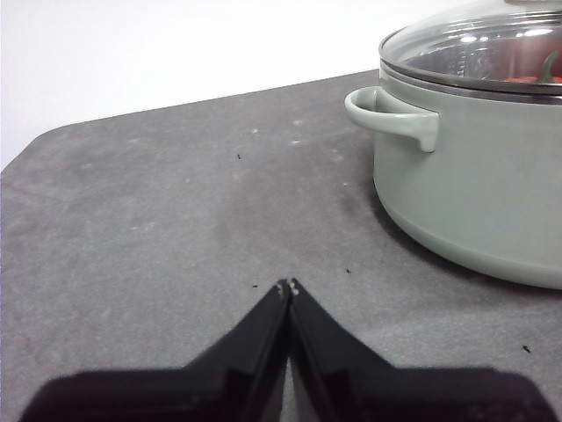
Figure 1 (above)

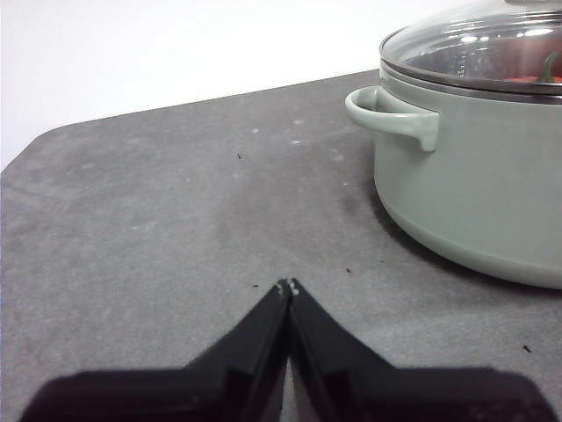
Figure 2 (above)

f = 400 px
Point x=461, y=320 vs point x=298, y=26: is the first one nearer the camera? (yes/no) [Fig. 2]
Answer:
Yes.
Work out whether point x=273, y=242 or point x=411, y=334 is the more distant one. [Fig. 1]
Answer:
Point x=273, y=242.
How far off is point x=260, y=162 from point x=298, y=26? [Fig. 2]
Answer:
355 millimetres.
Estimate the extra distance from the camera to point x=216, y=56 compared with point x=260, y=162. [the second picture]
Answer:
225 millimetres.
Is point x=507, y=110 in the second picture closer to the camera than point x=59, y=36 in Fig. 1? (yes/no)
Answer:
Yes.
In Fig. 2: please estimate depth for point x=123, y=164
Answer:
543 millimetres.
